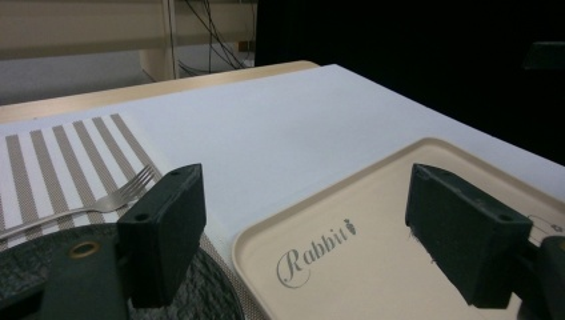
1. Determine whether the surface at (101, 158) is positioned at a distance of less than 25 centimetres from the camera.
no
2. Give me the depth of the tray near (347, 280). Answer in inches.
9.8
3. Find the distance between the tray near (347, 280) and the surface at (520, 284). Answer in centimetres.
20.0
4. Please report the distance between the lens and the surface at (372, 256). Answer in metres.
0.272
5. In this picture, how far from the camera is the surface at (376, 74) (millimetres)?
1058
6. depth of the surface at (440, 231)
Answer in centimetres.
8.2
